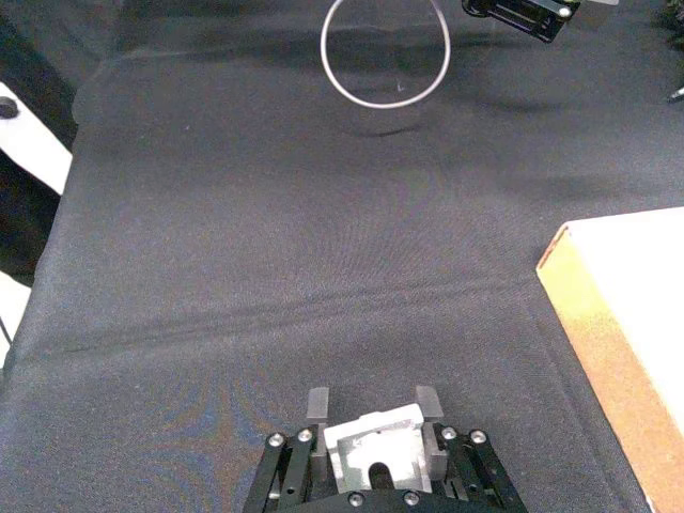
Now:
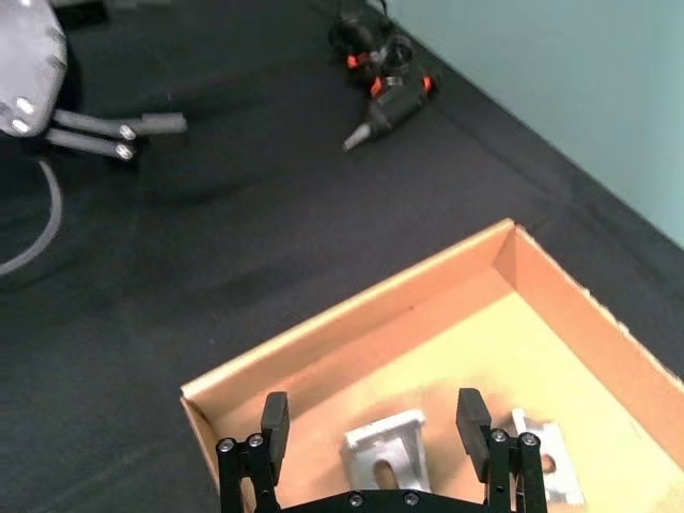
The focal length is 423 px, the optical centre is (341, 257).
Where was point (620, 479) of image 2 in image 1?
out of view
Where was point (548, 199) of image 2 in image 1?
out of view
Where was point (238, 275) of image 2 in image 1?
[564, 176]
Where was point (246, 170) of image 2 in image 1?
[567, 97]
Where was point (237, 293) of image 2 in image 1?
[563, 189]
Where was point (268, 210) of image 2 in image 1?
[590, 133]
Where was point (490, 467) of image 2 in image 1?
on the gripper
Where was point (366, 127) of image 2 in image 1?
out of view
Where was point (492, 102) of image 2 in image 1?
out of view
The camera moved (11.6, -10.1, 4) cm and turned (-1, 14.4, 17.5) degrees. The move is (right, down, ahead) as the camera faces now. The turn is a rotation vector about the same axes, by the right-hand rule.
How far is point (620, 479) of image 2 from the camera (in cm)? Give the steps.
In image 1: out of view, so can't triangulate
Depth ≈ 20.8 cm
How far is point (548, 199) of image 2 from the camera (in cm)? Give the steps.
In image 1: out of view, so can't triangulate
Depth ≈ 30.9 cm
